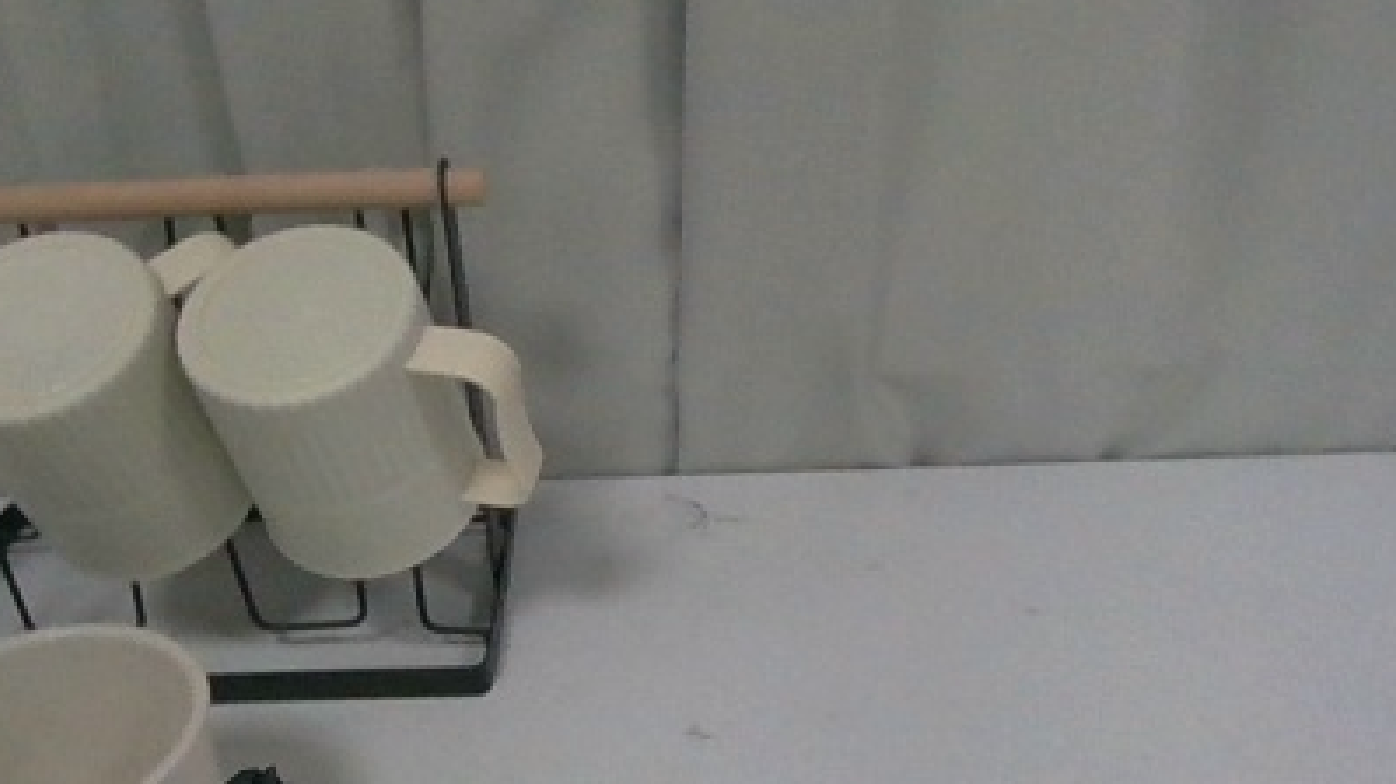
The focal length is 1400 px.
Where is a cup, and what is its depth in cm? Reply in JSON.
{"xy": [47, 341], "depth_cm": 42.0}
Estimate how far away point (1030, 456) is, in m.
0.65
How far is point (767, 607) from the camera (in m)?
0.56
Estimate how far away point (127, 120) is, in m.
0.52
